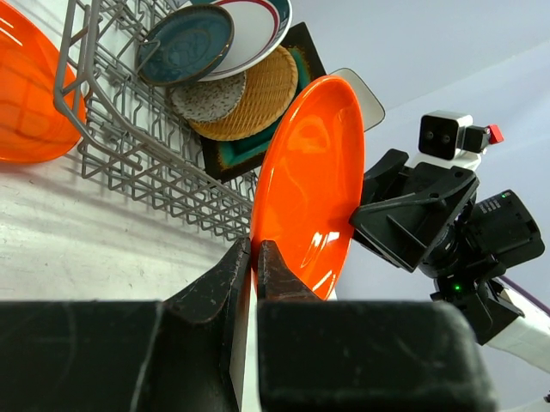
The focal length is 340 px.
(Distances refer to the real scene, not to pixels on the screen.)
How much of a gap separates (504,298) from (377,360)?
0.43m

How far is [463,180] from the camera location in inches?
10.91

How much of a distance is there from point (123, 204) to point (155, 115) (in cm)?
15.2

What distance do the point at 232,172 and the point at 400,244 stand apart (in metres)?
0.26

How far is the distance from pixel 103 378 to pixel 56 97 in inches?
10.64

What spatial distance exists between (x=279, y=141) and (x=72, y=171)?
243 mm

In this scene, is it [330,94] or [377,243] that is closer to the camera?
[330,94]

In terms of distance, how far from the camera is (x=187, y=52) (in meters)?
0.43

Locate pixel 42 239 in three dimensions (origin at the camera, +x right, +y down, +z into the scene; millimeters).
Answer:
(-176, 23, 260)

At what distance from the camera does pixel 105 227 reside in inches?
12.43

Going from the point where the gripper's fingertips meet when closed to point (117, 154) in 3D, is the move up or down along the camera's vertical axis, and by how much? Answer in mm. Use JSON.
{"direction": "up", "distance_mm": 61}

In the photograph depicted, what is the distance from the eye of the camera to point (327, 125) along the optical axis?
0.700 ft

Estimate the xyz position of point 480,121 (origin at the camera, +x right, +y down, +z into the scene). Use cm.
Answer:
(54.8, -22.7, 86.2)

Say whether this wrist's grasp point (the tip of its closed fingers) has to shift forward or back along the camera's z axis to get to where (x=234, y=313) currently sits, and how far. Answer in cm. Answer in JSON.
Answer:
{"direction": "back", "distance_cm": 6.6}

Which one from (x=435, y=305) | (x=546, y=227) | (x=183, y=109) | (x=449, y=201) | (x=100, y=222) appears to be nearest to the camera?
(x=435, y=305)

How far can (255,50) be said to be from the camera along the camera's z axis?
45.4 centimetres

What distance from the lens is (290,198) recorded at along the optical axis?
195 mm

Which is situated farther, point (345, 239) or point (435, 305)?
point (345, 239)

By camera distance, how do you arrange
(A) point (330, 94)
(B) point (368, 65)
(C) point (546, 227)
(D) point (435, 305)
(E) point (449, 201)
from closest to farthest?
(D) point (435, 305)
(A) point (330, 94)
(E) point (449, 201)
(C) point (546, 227)
(B) point (368, 65)

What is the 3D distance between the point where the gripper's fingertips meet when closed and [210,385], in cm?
8.6

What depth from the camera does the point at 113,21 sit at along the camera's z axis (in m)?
0.43

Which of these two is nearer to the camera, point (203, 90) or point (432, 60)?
point (203, 90)

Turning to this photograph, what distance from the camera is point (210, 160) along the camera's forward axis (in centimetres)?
48.9

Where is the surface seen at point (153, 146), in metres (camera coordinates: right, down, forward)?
(-0.091, -0.050, 0.266)

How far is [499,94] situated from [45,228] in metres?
1.02

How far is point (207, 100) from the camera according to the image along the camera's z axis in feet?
1.51

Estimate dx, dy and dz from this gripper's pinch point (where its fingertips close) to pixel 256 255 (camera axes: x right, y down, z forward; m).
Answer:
(0.000, 0.002, -0.011)
